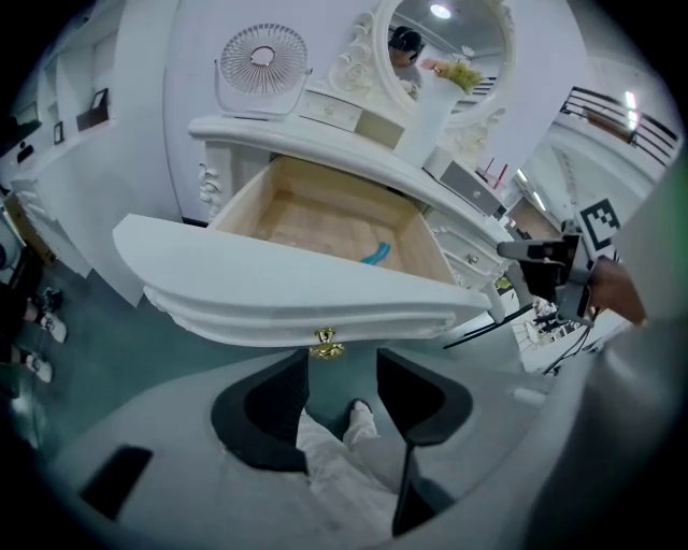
> How far would I have to move to get from the brass knob at <326, 345> to the spot at pixel <349, 270> in a straight line (centimetres)?
I'd say 7.3 cm.
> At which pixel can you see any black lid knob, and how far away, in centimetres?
The camera can't see the black lid knob from here.
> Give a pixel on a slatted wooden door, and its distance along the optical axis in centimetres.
I can't find the slatted wooden door in this picture.
